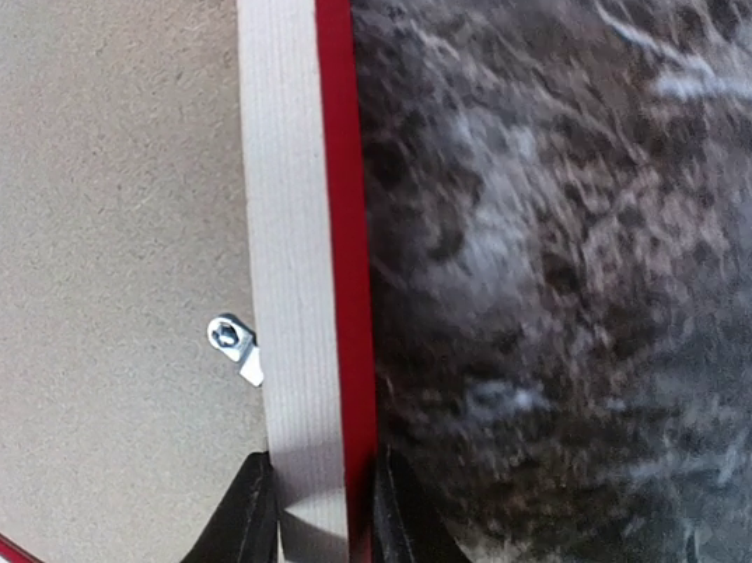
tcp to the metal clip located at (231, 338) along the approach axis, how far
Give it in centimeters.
2.1 cm forward.

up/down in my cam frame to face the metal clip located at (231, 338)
That's a move up.

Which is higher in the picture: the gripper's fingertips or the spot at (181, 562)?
In the picture, the gripper's fingertips appear higher than the spot at (181, 562).

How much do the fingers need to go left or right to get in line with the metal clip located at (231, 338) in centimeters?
Just about 2.1 cm left.

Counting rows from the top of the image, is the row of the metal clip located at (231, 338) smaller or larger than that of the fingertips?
The row number is smaller for the metal clip located at (231, 338).

